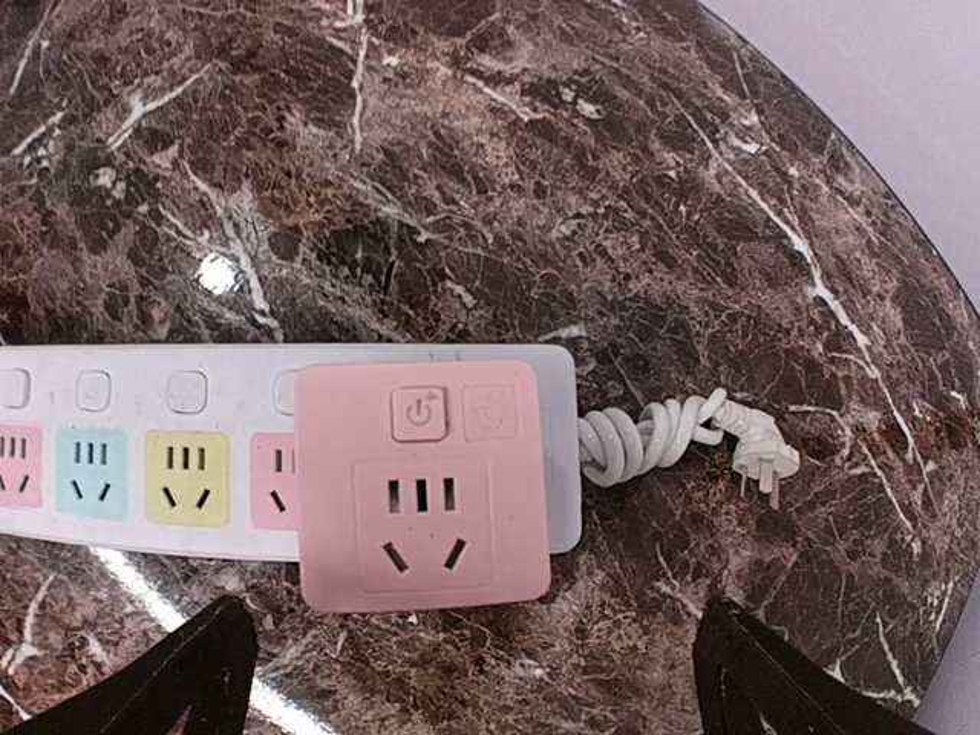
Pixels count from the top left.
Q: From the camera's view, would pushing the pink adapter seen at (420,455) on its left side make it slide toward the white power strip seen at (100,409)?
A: No
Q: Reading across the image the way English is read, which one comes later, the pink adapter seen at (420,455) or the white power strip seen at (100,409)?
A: The pink adapter
